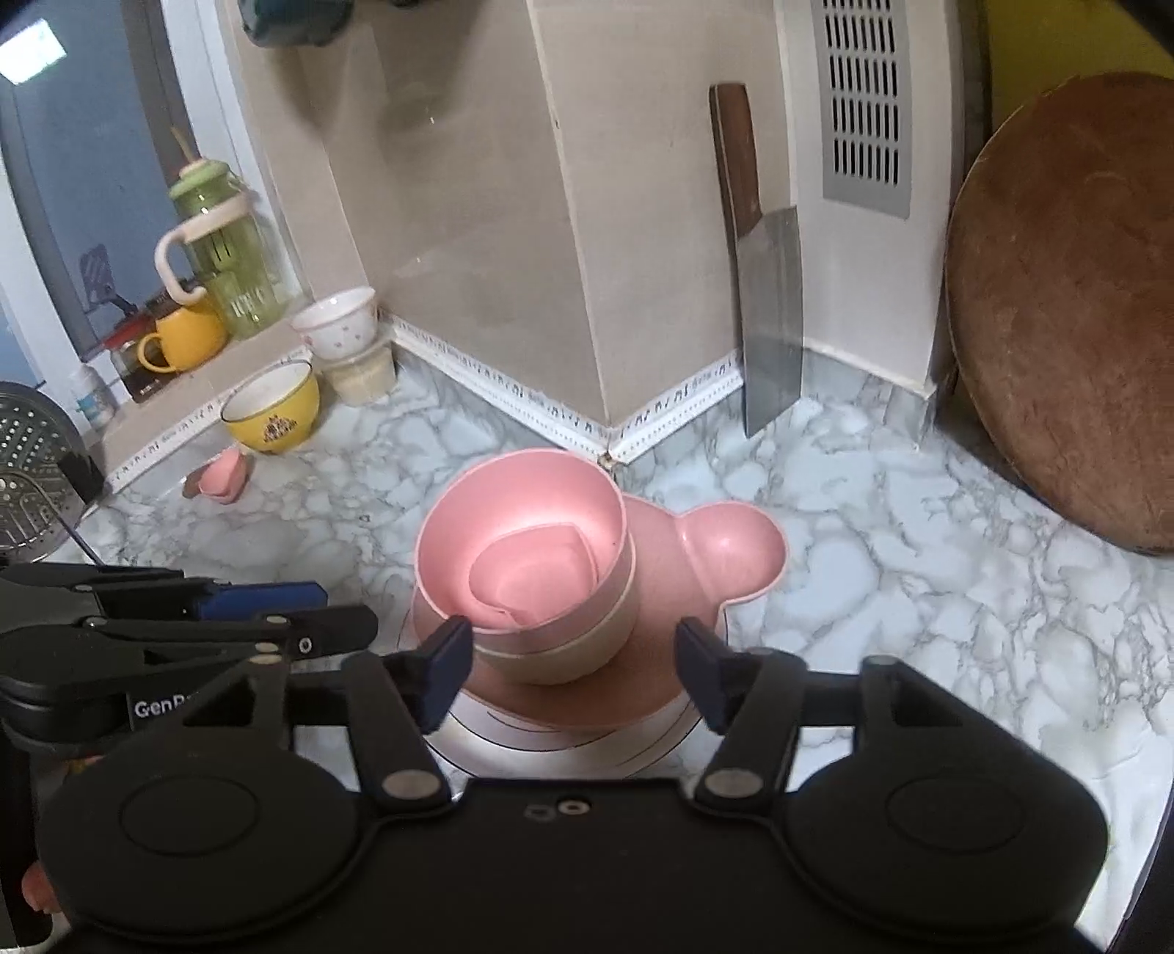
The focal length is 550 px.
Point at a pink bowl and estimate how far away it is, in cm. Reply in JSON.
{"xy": [544, 511], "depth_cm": 31.5}
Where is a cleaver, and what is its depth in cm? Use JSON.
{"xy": [764, 243], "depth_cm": 37.7}
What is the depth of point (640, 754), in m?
0.26
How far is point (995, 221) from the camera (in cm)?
25.5
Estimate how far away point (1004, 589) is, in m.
0.31
